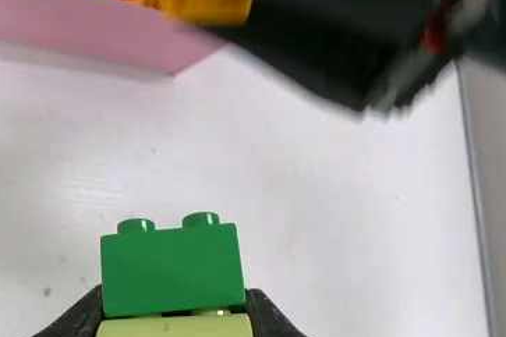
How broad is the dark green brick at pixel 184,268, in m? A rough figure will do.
Approximately 0.02 meters.
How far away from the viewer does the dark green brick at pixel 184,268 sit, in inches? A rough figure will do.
Approximately 5 inches.
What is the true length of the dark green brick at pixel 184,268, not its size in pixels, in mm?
Approximately 32 millimeters.
